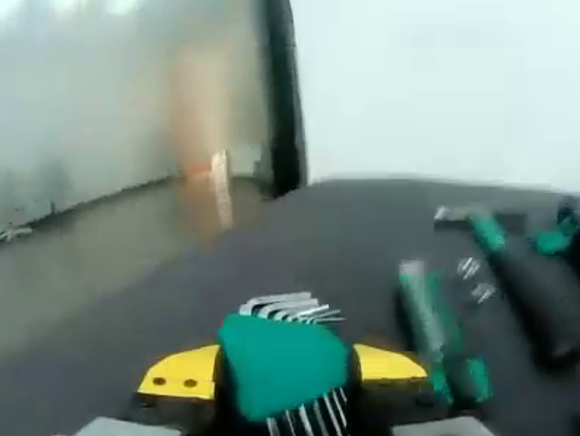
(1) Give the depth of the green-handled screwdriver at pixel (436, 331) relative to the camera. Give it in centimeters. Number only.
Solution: 14.4
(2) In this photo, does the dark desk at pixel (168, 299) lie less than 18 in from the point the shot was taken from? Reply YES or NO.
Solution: YES
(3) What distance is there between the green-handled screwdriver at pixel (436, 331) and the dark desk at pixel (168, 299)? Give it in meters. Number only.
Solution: 0.185
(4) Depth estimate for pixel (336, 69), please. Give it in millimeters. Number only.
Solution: 524
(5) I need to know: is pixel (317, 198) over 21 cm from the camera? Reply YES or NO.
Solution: YES
